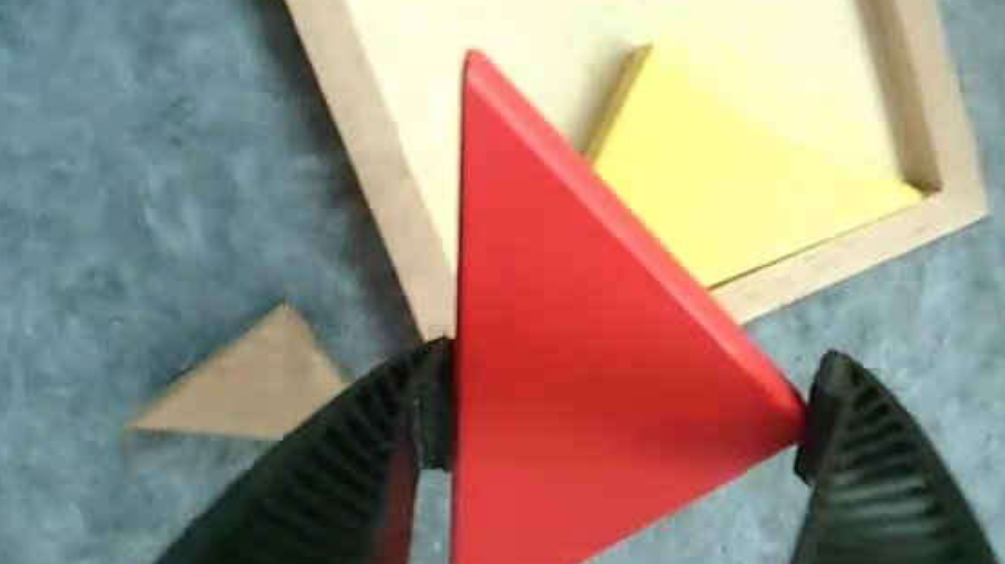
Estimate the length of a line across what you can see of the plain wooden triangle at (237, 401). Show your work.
Physical size ~ 1.8 cm
Endpoints: (207, 360), (264, 438)
Apparent size = sqrt((264 - 207)**2 + (438 - 360)**2) = 97 px
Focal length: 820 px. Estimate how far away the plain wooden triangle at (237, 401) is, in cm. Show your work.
Depth = focal length * physical size / apparent size = 820 * 1.8 / 97 = 15.2 cm
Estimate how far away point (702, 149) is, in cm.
16.0
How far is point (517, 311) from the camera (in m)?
0.102
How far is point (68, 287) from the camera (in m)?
0.148
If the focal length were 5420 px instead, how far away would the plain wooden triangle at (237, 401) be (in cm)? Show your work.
Depth = focal length * physical size / apparent size = 5420 * 1.8 / 97 = 100.6 cm
